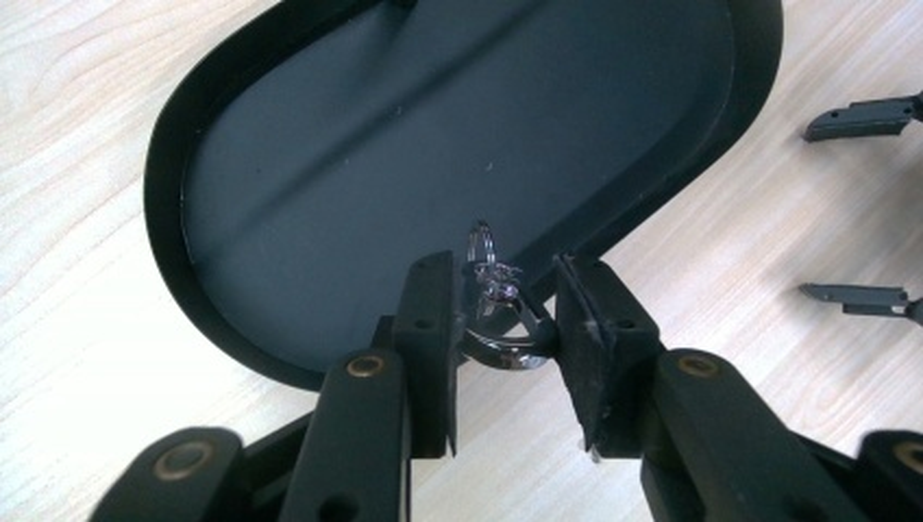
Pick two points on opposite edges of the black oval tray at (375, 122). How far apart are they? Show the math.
True size ≈ 22.6 cm
Edges: (146, 194), (673, 194)
Size in the image = 673 − 146 = 527 px
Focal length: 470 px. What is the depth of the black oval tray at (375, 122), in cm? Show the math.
Depth = focal length × true size / size in the image = 470 × 22.6 / 527 = 20.2 cm
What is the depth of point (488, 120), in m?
0.22
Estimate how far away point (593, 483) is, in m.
0.23
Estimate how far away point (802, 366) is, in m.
0.25
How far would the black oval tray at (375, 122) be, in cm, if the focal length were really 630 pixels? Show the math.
Depth = focal length × true size / size in the image = 630 × 22.6 / 527 = 27.0 cm
